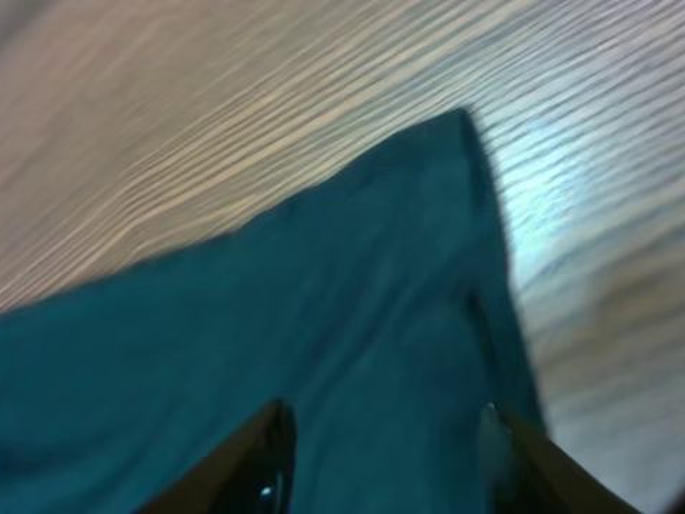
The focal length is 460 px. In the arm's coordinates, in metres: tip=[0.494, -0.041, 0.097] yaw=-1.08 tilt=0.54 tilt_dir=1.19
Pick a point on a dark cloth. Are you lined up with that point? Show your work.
Dark cloth: pixel (337, 309)
Where the gripper would land: (472, 337)
Error right in the picture ≈ -0.061 m
Error up in the picture ≈ 0.007 m
Picture right, in the arm's axes = (cos(yaw), sin(yaw)) = (cos(-1.08), sin(-1.08)) = (0.471, -0.882)
Picture up, in the arm's axes = (-sin(yaw), cos(yaw)) = (0.882, 0.471)
Move = error right × picture right + error up × picture up = -0.061 × (0.471, -0.882) + 0.007 × (0.882, 0.471) = (-0.023, 0.057) m
Target = tip + move = (0.494, -0.041) + (-0.023, 0.057) = (0.471, 0.016) m
Length of the move = √((-0.023)² + 0.057²) = 0.061 m
Lined up (within 0.02 m)? 0.061 ≥ 0.02, so no
